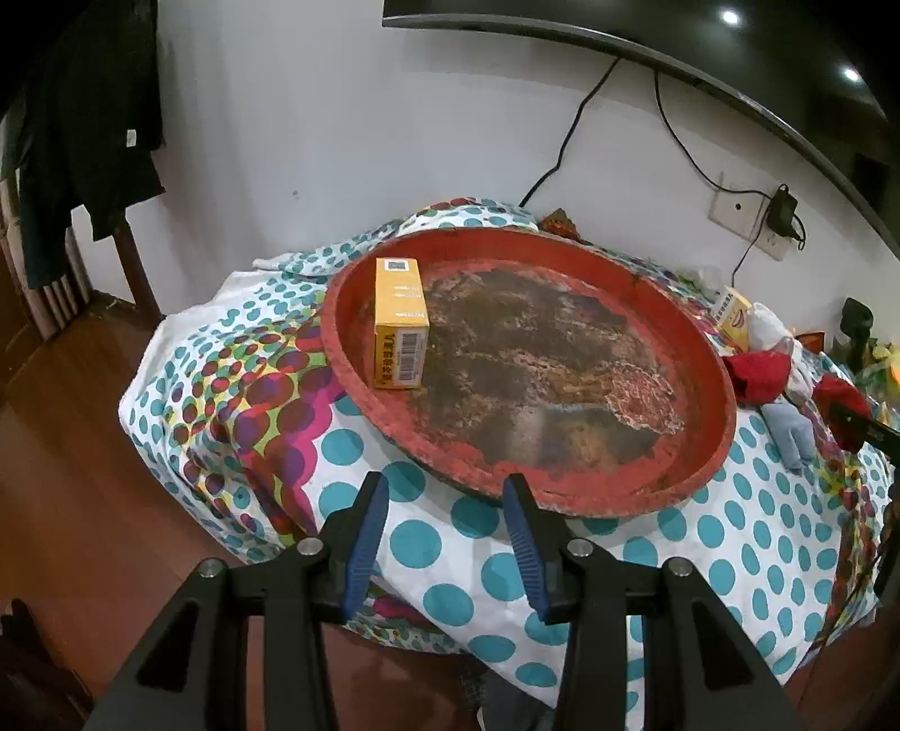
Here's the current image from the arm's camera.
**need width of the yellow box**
3.0 cm

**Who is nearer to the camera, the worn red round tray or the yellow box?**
the yellow box

